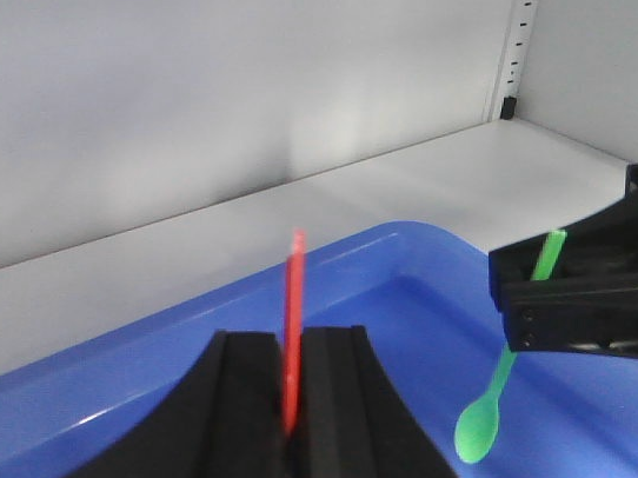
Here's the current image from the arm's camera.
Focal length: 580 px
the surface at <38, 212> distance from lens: 0.395 metres
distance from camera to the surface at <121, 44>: 0.376 metres
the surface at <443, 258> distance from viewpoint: 0.377 metres
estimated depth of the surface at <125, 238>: 0.428 metres
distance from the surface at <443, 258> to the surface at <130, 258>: 0.216 metres
